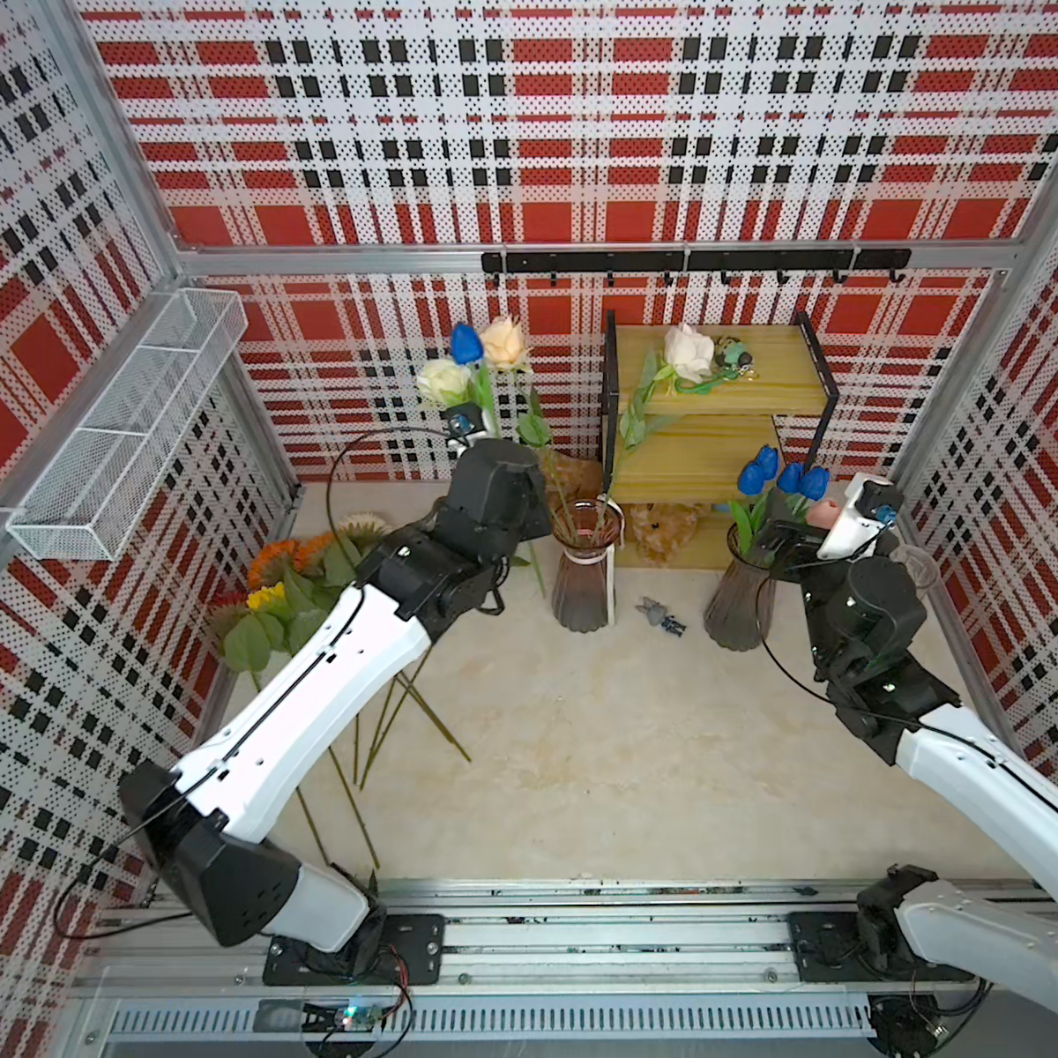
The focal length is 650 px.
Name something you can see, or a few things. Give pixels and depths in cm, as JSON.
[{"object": "green toy with lanyard", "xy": [732, 361], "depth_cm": 89.5}, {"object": "red daisy flower", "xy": [223, 609], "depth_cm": 100.8}, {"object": "circuit board on rail", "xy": [319, 1017], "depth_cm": 73.3}, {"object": "black hook rail", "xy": [840, 261], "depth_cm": 90.8}, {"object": "small yellow daisy", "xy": [251, 602], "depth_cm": 100.8}]
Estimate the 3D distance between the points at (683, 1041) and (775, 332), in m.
0.951
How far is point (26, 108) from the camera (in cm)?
68.8
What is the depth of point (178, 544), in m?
0.947
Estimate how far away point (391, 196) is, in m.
0.865
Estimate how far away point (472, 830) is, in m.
0.842
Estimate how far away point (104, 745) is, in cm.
78.9
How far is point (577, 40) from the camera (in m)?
0.736
